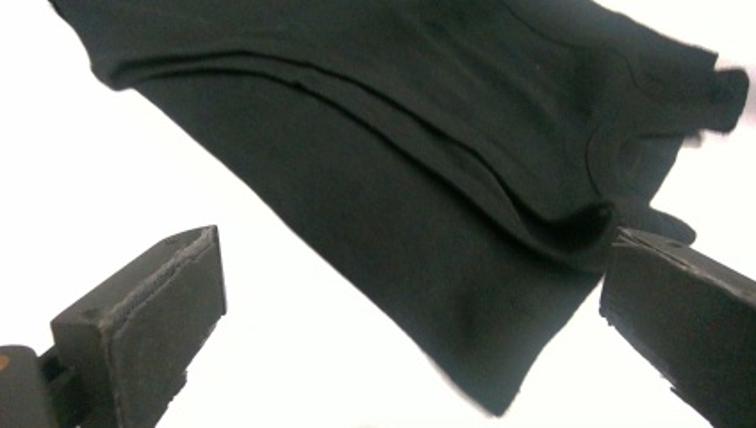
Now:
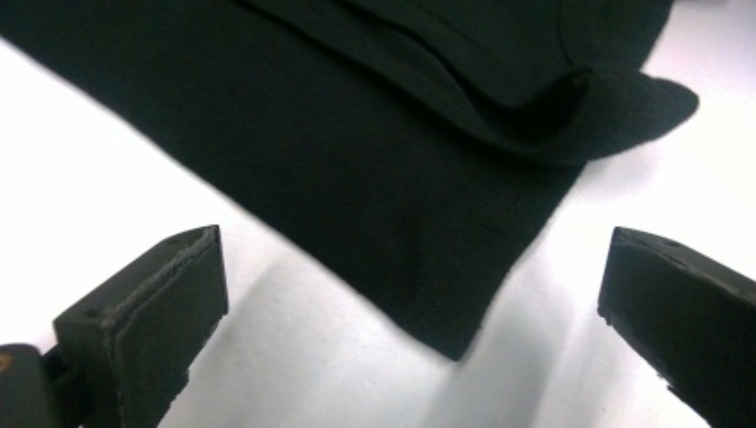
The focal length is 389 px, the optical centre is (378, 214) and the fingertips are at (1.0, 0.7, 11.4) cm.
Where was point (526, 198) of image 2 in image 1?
[558, 293]
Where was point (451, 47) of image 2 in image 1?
[503, 165]
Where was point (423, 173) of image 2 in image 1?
[477, 262]
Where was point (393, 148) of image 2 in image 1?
[454, 240]
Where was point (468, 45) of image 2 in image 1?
[516, 165]
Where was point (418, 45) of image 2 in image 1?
[477, 161]
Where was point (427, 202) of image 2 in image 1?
[479, 285]
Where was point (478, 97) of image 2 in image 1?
[523, 209]
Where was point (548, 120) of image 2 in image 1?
[579, 234]
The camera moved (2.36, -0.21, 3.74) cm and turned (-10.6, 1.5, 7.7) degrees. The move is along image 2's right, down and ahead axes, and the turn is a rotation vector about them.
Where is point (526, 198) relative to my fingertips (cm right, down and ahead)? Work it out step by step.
Match in image 1: (558, 293)
Lens distortion: small
With the camera's turn undone = (558, 293) rotated by (10.6, -1.5, -7.7) degrees = (547, 196)
Shift in x = 547 - 526 = 21 px
Pixels from centre = 547 - 378 = 169 px
Depth = (focal length · move right - pixels from centre · move ahead) / shift = (389 · 2.36 - 169 · 3.74) / 21 = (918.04 - 632.06) / 21 = 285.98 / 21 = 13.6 cm
Right of the camera = (x - centre x) · depth / focal length = (526 - 378) · 13.6 / 389 = 5.2 cm
Down from the camera = (y - centre y) · depth / focal length = (198 - 214) · 13.6 / 389 = -0.6 cm
Offset = (right, down, depth) - fingertips = (5.2, -0.6, 13.6) - (1.0, 0.7, 11.4) = (4.2, -1.3, 2.2) cm
If I closed now, would that point be between the fingertips? no
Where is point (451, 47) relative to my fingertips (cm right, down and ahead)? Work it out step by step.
Match in image 1: (503, 165)
Lens distortion: small
With the camera's turn undone = (503, 165) rotated by (10.6, -1.5, -7.7) degrees = (484, 74)
Shift in x = 484 - 451 = 33 px
Pixels from centre = 484 - 378 = 106 px
Depth = (focal length · move right - pixels from centre · move ahead) / shift = (389 · 2.36 - 106 · 3.74) / 33 = (918.04 - 396.44) / 33 = 521.6 / 33 = 15.8 cm
Right of the camera = (x - centre x) · depth / focal length = (451 - 378) · 15.8 / 389 = 3.0 cm
Down from the camera = (y - centre y) · depth / focal length = (47 - 214) · 15.8 / 389 = -6.8 cm
Offset = (right, down, depth) - fingertips = (3.0, -6.8, 15.8) - (1.0, 0.7, 11.4) = (2.0, -7.5, 4.4) cm
If I closed now, would that point be between the fingertips? no
